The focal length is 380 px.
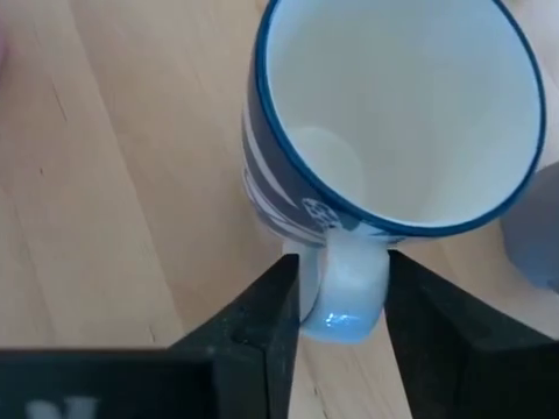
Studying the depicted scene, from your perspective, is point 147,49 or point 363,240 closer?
point 363,240

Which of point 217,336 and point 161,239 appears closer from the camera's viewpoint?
point 217,336

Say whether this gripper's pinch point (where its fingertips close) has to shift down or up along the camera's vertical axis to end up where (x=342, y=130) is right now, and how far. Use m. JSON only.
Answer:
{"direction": "up", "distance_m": 0.047}

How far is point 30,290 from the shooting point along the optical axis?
6.39 inches

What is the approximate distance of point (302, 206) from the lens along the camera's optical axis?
3.75 inches

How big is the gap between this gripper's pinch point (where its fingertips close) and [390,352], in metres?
0.10

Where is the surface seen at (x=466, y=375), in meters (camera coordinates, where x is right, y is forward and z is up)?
(0.030, 0.059, -0.027)

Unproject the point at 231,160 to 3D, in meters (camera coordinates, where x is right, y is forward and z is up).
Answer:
(-0.024, 0.193, 0.025)

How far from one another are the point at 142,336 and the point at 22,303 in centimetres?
4.9

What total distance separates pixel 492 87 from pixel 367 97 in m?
0.04

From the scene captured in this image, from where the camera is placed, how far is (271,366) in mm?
64

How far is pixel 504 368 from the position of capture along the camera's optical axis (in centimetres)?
4.9

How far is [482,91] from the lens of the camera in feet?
0.35

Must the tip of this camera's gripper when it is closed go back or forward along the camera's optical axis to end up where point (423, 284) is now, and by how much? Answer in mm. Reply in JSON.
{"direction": "back", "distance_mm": 27}

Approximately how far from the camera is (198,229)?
0.18m

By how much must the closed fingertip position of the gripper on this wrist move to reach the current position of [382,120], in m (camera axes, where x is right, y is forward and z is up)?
(0.018, 0.020, 0.049)

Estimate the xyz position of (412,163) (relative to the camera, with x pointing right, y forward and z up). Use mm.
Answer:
(44, 121, 15)

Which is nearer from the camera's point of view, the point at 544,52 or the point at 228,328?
the point at 228,328

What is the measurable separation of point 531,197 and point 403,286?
164 millimetres

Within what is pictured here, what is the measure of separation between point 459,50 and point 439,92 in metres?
0.01

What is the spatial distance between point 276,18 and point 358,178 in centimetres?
6.4

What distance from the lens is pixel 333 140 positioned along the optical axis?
0.14 metres

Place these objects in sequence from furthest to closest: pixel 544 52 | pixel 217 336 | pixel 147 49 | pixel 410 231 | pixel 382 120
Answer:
pixel 544 52 → pixel 147 49 → pixel 382 120 → pixel 410 231 → pixel 217 336

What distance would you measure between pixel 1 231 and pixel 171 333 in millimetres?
83

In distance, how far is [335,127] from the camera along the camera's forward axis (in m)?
0.14

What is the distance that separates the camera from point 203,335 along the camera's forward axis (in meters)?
0.06

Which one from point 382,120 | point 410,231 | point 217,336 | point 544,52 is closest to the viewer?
point 217,336
